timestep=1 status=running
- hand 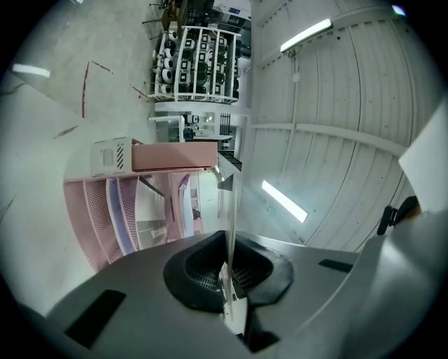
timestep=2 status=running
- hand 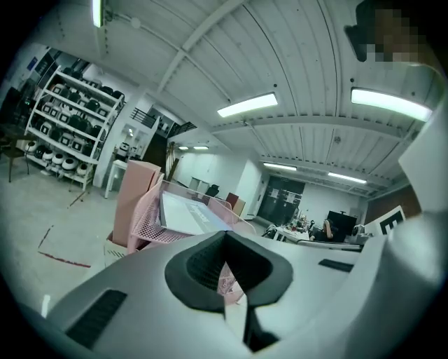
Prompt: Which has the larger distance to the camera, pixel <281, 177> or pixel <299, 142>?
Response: pixel <281, 177>

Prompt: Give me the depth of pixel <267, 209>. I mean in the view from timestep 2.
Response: about 4.79 metres

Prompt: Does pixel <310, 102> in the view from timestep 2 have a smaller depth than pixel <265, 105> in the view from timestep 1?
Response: yes

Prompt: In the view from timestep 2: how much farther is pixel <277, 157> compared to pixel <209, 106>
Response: about 1.24 metres

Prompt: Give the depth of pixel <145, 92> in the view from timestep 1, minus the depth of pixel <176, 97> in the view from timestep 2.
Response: -0.91 metres

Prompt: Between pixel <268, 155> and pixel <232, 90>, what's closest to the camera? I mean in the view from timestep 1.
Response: pixel <232, 90>

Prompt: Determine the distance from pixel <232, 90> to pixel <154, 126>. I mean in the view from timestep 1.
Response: about 2.06 metres

